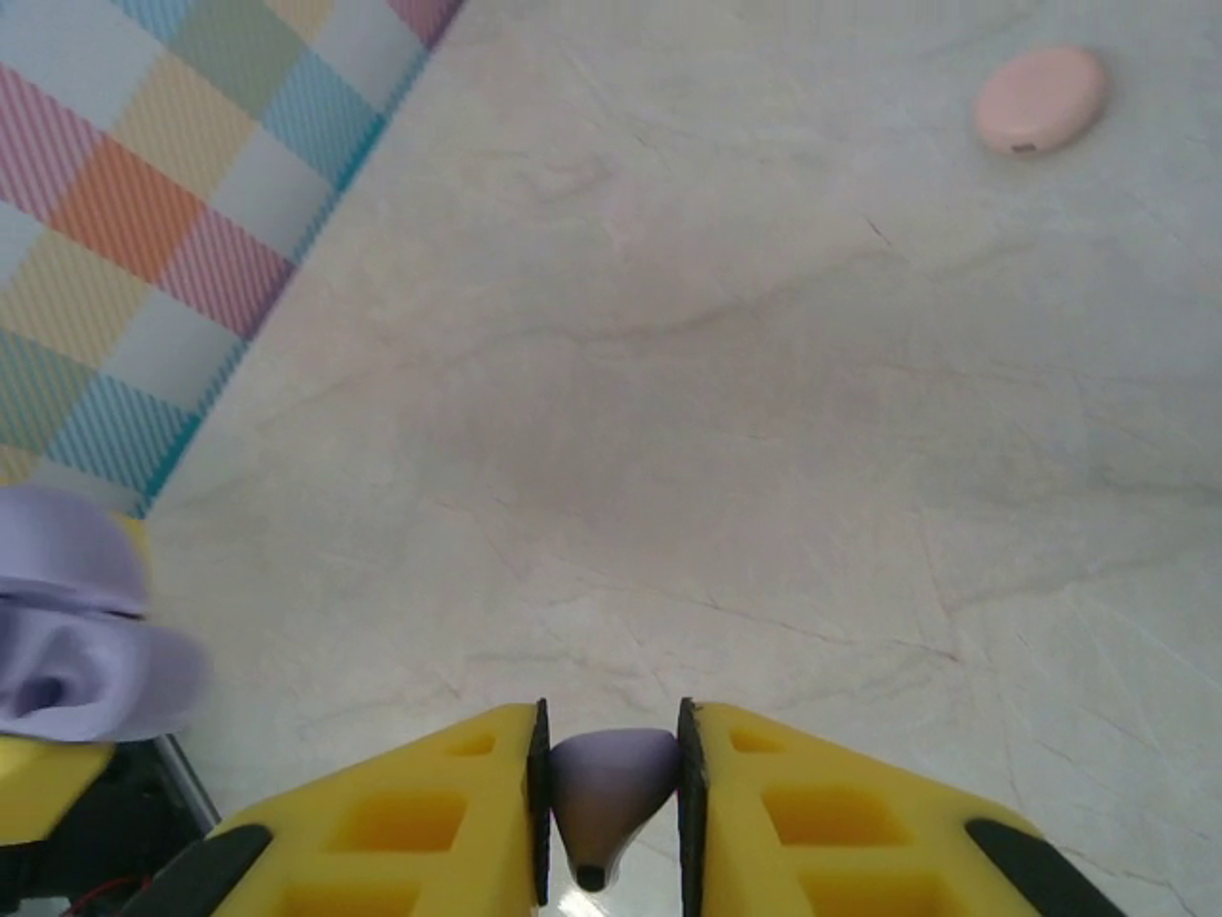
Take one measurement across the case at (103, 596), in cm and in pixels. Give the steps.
Real size ≈ 3.8 cm
Edge pixels: (103, 511), (103, 742)
Size in pixels = 742 − 511 = 231 px
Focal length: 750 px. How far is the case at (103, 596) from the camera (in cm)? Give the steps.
Depth = focal length × real size / size in pixels = 750 × 3.8 / 231 = 12.3 cm
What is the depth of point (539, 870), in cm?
8.1
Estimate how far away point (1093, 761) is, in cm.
23.3
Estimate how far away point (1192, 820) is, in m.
0.22
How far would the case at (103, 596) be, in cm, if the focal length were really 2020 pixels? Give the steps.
Depth = focal length × real size / size in pixels = 2020 × 3.8 / 231 = 33.2 cm
